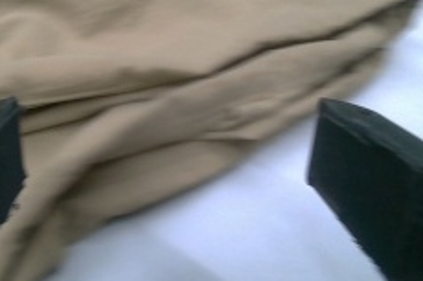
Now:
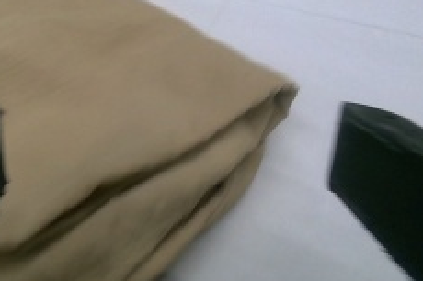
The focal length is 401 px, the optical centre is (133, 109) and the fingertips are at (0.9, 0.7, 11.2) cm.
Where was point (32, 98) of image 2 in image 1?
[182, 7]
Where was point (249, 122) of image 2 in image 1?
[379, 23]
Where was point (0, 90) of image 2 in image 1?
[161, 4]
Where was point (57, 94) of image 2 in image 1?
[204, 5]
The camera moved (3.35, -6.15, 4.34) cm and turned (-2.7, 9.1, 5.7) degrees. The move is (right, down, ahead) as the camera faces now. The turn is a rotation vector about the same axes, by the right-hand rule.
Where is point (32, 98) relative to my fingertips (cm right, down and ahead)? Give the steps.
Same point in image 1: (182, 7)
Lens distortion: small
Without the rotation = (182, 7) rotated by (2.7, -9.1, -5.7) degrees = (107, -14)
Parallax in y = -14 - 98 = -112 px
Pixels from centre = -14 - 109 = -123 px
Depth = (focal length * move down - pixels from centre * move ahead) / parallax = (401 * (-6.15) - (-123) * 4.34) / (-112) = (-2466.15 - (-533.82)) / (-112) = -1932.33 / (-112) = 17.3 cm
Right of the camera = (x - centre x) * depth / focal length = (32 - 133) * 17.3 / 401 = -4.4 cm
Down from the camera = (y - centre y) * depth / focal length = (98 - 109) * 17.3 / 401 = -0.5 cm
Offset = (right, down, depth) - fingertips = (-4.4, -0.5, 17.3) - (0.9, 0.7, 11.2) = (-5.3, -1.2, 6.1) cm
Between the fingers? no
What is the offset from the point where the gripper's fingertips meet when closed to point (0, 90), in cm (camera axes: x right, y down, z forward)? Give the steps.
Same point in image 1: (161, 4)
Lens distortion: small
Without the rotation = (161, 4) rotated by (2.7, -9.1, -5.7) degrees = (85, -16)
Parallax in y = -16 - 90 = -106 px
Pixels from centre = -16 - 109 = -125 px
Depth = (focal length * move down - pixels from centre * move ahead) / parallax = (401 * (-6.15) - (-125) * 4.34) / (-106) = (-2466.15 - (-542.5)) / (-106) = -1923.65 / (-106) = 18.1 cm
Right of the camera = (x - centre x) * depth / focal length = (0 - 133) * 18.1 / 401 = -6.0 cm
Down from the camera = (y - centre y) * depth / focal length = (90 - 109) * 18.1 / 401 = -0.9 cm
Offset = (right, down, depth) - fingertips = (-6.0, -0.9, 18.1) - (0.9, 0.7, 11.2) = (-6.9, -1.6, 6.9) cm
Between the fingers? no
